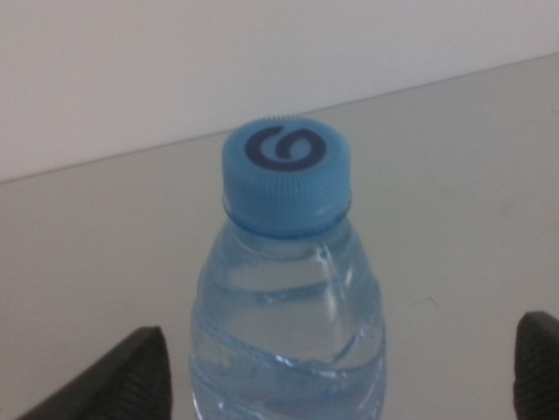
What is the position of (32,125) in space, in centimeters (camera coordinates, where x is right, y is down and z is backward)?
(-16.1, -5.6, -39.1)

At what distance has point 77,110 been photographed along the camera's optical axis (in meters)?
0.40

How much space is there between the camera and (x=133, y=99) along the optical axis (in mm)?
410

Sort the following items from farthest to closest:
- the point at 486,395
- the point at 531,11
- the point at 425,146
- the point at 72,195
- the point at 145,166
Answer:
the point at 531,11 > the point at 425,146 > the point at 145,166 > the point at 72,195 > the point at 486,395

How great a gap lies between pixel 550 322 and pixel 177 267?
0.824 feet

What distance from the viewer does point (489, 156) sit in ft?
1.40

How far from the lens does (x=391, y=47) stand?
1.566 ft

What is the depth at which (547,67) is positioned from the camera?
0.55 metres

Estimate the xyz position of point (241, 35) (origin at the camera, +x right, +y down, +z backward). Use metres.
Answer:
(-0.027, -0.124, -0.412)

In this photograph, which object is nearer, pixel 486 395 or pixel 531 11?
pixel 486 395

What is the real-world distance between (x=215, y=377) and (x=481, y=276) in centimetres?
16.4

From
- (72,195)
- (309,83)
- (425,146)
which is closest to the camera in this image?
(72,195)

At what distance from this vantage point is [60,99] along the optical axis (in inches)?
15.30

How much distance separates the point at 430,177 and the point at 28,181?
10.76 inches

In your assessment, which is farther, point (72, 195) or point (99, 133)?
point (99, 133)

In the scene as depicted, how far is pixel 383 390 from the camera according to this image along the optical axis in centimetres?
26.9

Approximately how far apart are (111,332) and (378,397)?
0.14m

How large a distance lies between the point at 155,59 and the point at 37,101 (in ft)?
0.26

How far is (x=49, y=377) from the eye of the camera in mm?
275

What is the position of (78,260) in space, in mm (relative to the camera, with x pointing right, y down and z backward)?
(-114, 29, -336)

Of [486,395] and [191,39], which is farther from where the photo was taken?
[191,39]

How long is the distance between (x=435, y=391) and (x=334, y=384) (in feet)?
0.16

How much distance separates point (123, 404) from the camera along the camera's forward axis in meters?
0.10
